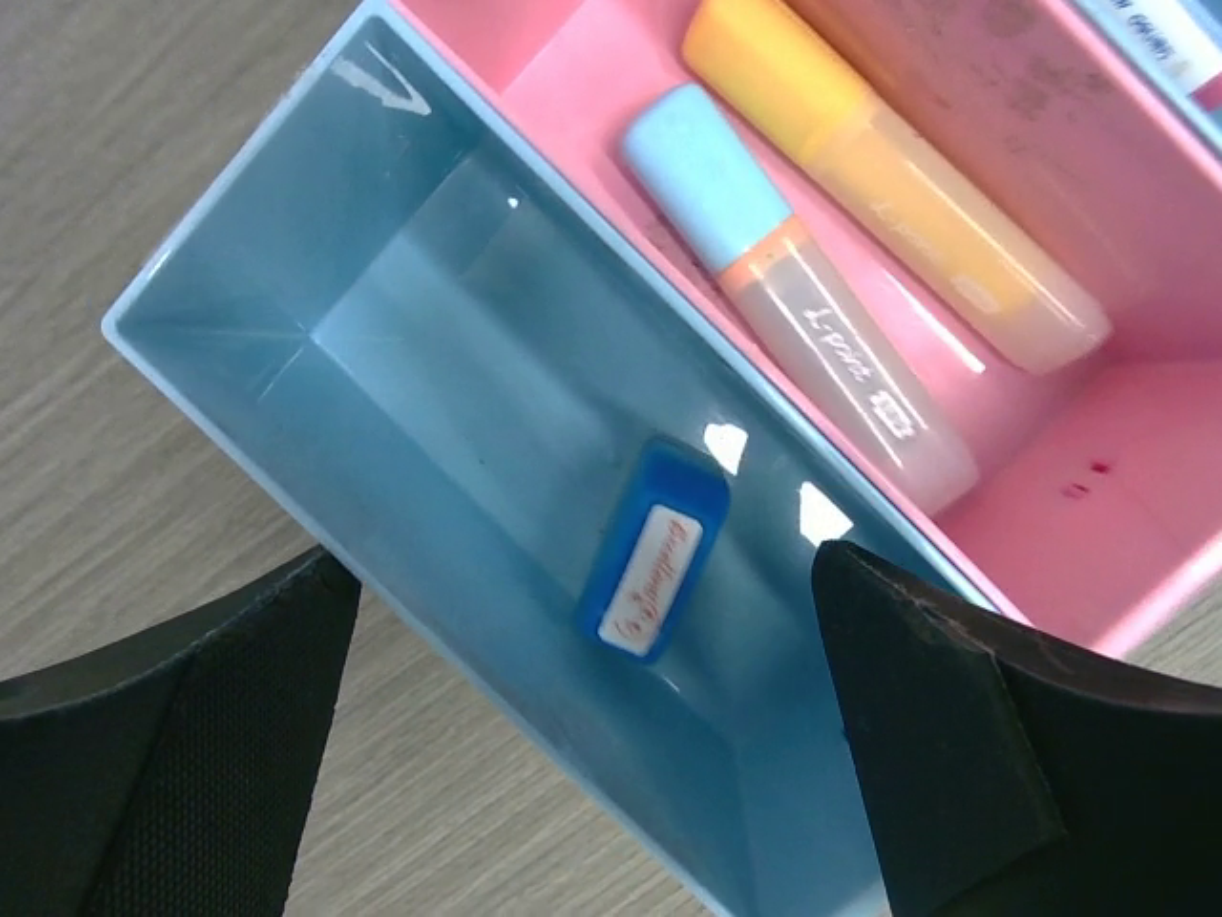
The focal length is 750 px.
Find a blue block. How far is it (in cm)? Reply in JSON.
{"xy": [653, 547], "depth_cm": 16.7}
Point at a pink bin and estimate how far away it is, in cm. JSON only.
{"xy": [1127, 497], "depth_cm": 14.7}
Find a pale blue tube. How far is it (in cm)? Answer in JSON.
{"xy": [793, 316], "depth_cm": 17.2}
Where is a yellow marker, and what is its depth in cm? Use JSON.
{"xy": [898, 191], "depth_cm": 17.1}
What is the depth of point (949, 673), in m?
0.096
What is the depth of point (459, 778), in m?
0.208
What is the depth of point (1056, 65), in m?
0.123
